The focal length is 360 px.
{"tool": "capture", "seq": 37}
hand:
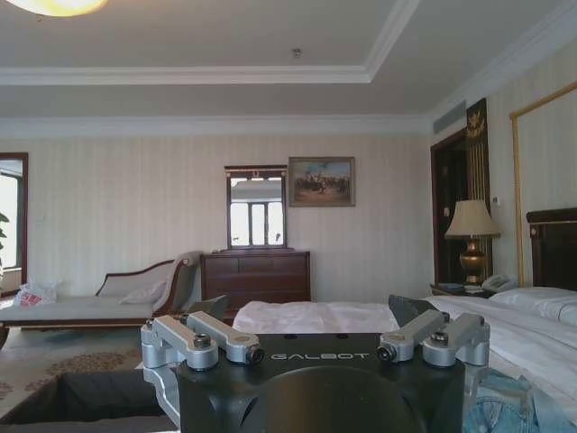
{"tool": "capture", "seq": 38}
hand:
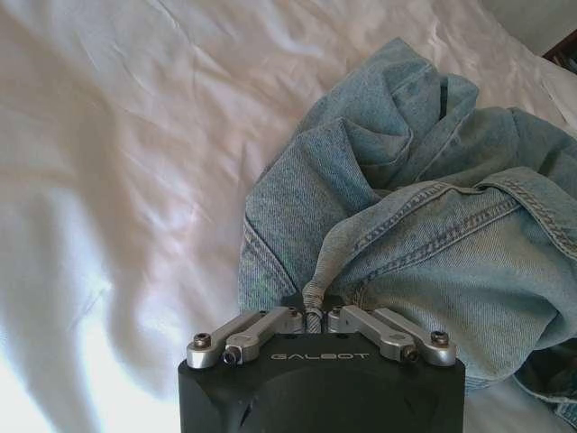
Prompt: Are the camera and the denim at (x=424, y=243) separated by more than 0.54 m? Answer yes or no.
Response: no

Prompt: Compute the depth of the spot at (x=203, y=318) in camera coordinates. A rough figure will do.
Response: 0.2 m

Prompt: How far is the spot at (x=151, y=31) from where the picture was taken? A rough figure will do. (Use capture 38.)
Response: 0.3 m

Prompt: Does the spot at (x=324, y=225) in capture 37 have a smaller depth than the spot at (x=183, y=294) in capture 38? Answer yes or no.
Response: no

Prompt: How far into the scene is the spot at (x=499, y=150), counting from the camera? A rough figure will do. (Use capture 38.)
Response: 0.4 m

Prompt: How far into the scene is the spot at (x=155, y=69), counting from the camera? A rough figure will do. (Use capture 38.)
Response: 0.3 m

